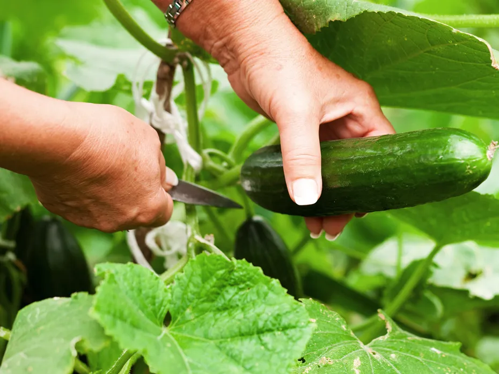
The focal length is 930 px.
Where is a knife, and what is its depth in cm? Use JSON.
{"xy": [200, 196], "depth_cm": 62.9}
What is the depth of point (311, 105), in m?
0.57
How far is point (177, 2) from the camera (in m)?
0.61
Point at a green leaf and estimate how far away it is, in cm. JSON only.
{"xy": [490, 226], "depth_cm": 67.5}
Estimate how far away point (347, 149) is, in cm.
58.4
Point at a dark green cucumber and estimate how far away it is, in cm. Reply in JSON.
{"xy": [376, 173], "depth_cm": 56.5}
